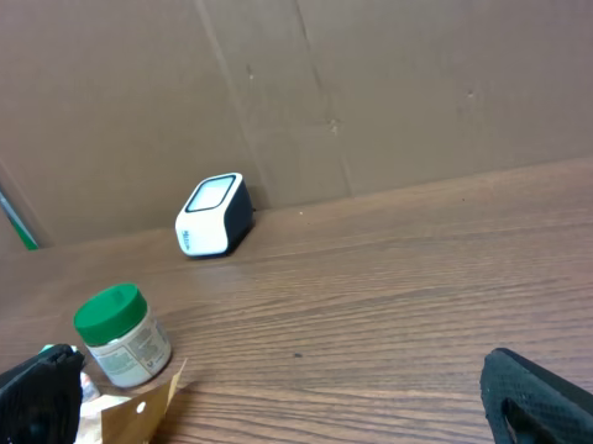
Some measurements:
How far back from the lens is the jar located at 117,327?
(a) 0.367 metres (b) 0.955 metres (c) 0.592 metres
(a) 0.367 metres
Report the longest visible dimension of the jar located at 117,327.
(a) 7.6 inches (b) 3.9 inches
(b) 3.9 inches
